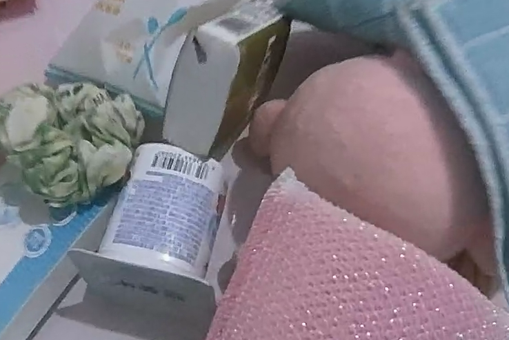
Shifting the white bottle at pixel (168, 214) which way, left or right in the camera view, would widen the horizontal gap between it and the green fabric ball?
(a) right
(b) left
(a) right
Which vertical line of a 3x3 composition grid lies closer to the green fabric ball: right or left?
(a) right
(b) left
(b) left
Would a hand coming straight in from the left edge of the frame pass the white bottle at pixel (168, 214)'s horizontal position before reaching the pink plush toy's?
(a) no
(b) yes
(b) yes
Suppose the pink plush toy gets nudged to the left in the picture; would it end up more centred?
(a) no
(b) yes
(b) yes
